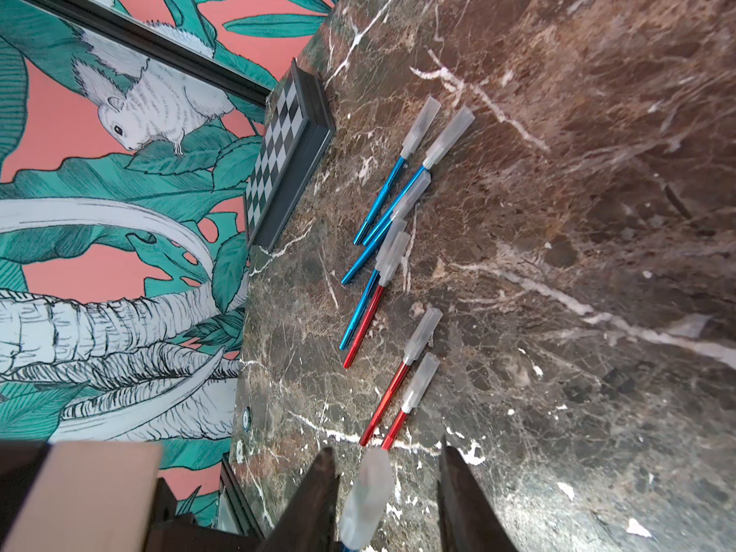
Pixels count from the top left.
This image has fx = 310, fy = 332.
The distance between the lens and point (645, 535) is 12 cm.
The distance between the lens and point (585, 371) is 15 cm.
The distance between the lens and point (371, 89) is 34 cm.
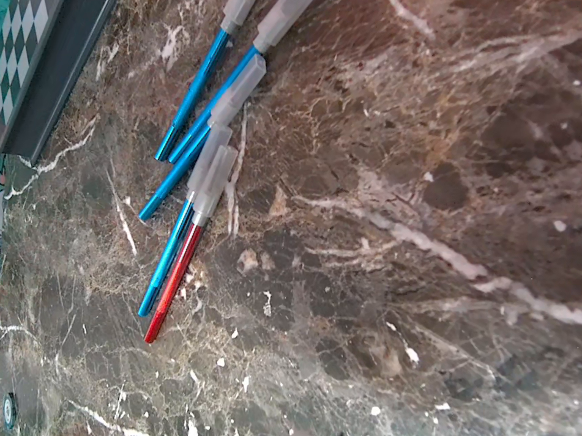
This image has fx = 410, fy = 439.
The distance between the lens and point (562, 318) is 13 cm.
The distance between the lens and point (270, 247) is 22 cm.
The distance between the lens and point (458, 318) is 15 cm.
